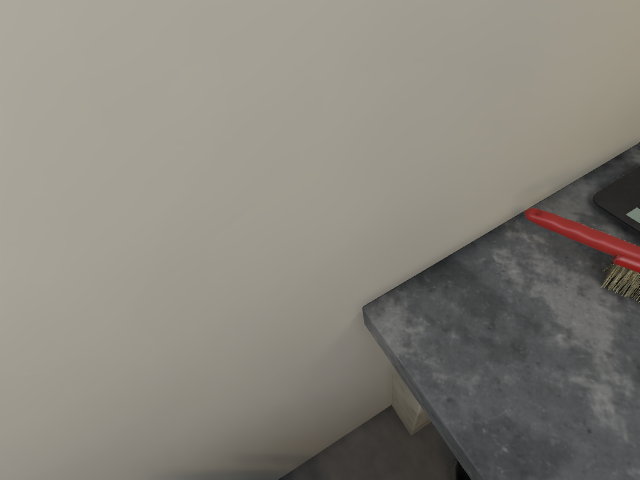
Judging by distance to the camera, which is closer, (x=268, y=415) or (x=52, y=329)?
(x=52, y=329)

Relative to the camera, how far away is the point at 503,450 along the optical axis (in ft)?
1.344

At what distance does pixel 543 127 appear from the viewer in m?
0.446

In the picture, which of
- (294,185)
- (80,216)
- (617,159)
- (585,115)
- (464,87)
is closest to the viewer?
(80,216)

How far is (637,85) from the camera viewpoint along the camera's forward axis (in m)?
0.493

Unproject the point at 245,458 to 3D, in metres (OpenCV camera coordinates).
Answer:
(-0.169, 0.497, 0.801)

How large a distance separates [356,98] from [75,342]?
31.3 centimetres

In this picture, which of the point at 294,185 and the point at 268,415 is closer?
the point at 294,185

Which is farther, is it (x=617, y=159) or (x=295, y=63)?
(x=617, y=159)

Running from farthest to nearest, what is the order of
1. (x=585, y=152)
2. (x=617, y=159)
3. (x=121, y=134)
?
(x=617, y=159)
(x=585, y=152)
(x=121, y=134)

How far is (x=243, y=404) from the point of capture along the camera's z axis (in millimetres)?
581

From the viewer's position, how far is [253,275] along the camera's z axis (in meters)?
0.363

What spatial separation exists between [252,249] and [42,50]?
0.206m

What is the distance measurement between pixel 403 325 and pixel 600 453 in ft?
0.833

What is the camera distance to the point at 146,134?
21.7 cm

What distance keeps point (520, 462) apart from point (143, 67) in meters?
0.519

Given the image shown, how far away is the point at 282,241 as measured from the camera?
34.8 centimetres

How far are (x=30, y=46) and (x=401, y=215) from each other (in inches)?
13.91

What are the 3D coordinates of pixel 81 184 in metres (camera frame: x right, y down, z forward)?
(-0.148, -0.034, 0.218)

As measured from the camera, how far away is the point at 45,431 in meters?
0.370

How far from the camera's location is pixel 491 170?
0.455m

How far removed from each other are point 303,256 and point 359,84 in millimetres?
184

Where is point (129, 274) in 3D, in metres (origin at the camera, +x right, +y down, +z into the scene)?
(-0.153, 0.028, 0.284)
